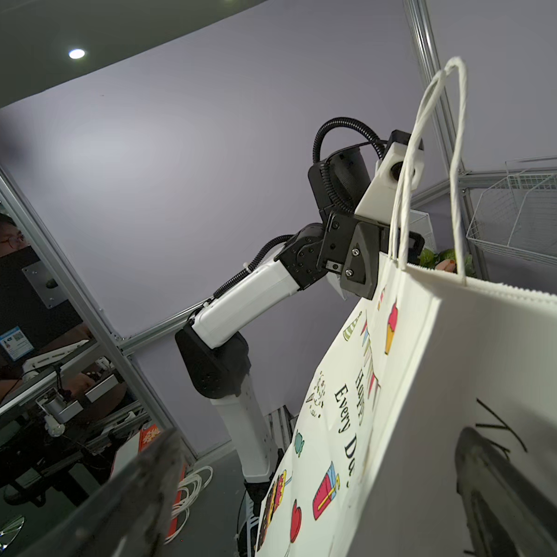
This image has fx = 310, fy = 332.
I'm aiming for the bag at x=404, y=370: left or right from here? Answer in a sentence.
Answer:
Relative to the gripper, the bag at x=404, y=370 is on the right.
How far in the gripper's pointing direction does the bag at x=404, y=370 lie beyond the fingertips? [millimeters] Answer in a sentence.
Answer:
For the fingertips to be even with the bag at x=404, y=370, the arm must advance 13 millimetres.
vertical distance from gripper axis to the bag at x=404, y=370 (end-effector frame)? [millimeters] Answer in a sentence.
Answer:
The gripper's vertical error to the bag at x=404, y=370, expressed in its own frame, is 18 millimetres up.
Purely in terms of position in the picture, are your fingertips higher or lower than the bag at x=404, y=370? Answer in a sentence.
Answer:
The fingertips are lower in the picture.
